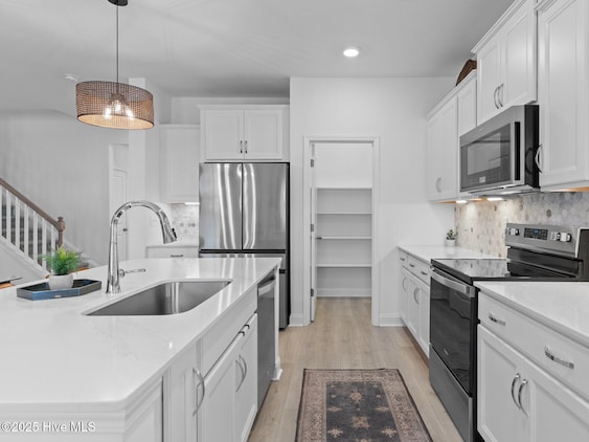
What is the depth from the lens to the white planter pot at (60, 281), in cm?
152.2
